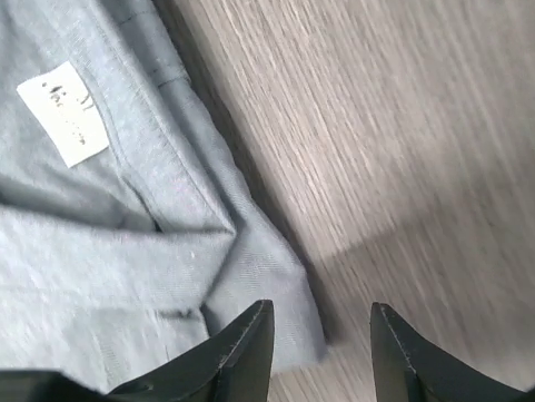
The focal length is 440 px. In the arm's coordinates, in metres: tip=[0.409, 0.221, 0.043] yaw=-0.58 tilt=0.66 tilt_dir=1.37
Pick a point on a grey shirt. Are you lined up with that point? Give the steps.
Grey shirt: at (108, 260)
Going straight down, the gripper lands at: (341, 286)
Gap right in the picture ≈ -0.086 m
Gap up in the picture ≈ 0.012 m
Picture right, in the arm's axes = (cos(yaw), sin(yaw)) = (cos(-0.58), sin(-0.58)) = (0.836, -0.548)
Picture up, in the arm's axes = (-sin(yaw), cos(yaw)) = (0.548, 0.836)
Move = gap right · picture right + gap up · picture up = -0.086 · (0.836, -0.548) + 0.012 · (0.548, 0.836) = (-0.065, 0.057) m
Target = tip + move = (0.409, 0.221) + (-0.065, 0.057) = (0.344, 0.278) m
Length of the move = √((-0.065)² + 0.057²) = 0.086 m
Lined up (within 0.02 m)? 0.086 ≥ 0.02, so no
